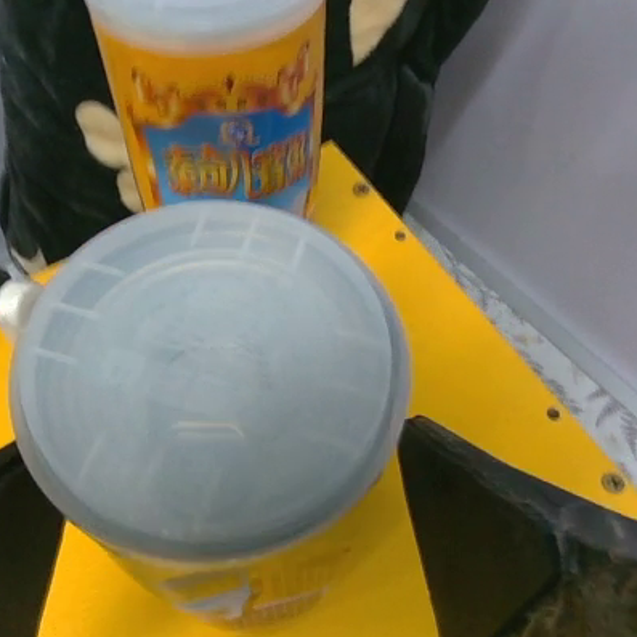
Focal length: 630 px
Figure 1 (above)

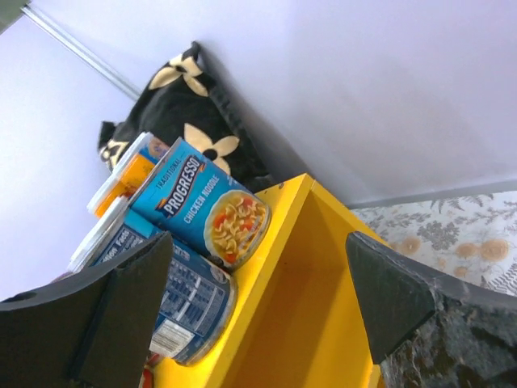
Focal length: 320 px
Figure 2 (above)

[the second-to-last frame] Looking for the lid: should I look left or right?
left
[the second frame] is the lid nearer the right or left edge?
left
